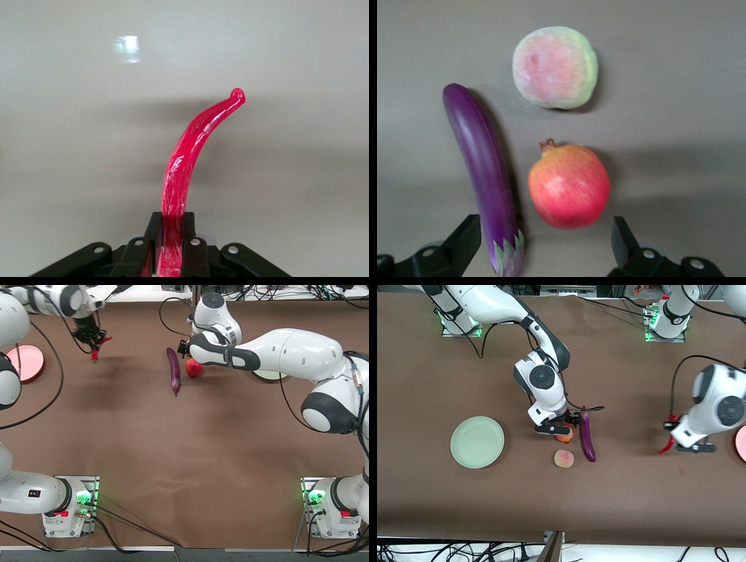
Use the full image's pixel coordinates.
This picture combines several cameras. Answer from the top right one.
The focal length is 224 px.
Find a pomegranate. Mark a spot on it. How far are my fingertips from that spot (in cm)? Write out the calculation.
Where the fingertips would meet: pixel (548, 220), depth ≈ 16.4 cm
Pomegranate: pixel (569, 186), depth ≈ 17.7 cm
Forward = object depth - fingertip depth = 17.7 - 16.4 = 1.3 cm
Right of the fingertips ≈ 1.6 cm
Down from the fingertips ≈ -2.2 cm
Total distance = √(forward² + right² + down²) = √(1.3² + 1.6² + (-2.2)²) = 3.0 cm
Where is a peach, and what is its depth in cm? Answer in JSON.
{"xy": [556, 67], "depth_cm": 17.8}
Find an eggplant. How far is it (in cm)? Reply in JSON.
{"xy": [481, 179], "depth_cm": 22.7}
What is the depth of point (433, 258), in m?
0.101
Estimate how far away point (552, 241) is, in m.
0.257
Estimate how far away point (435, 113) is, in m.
0.274
